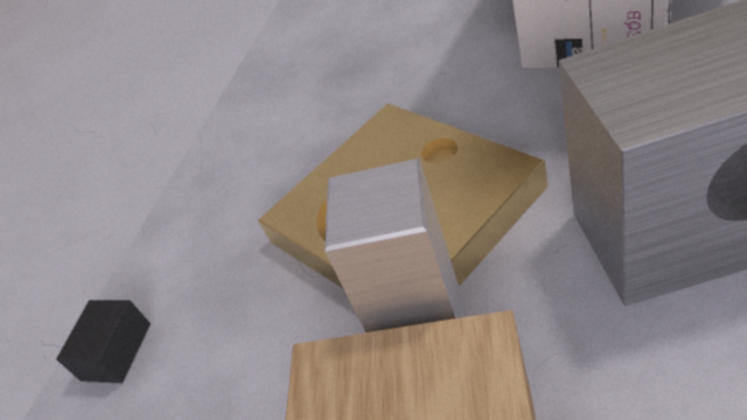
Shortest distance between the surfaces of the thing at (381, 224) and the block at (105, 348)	11 cm
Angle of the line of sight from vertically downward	46°
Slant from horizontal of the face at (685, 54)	0°
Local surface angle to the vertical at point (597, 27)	0°
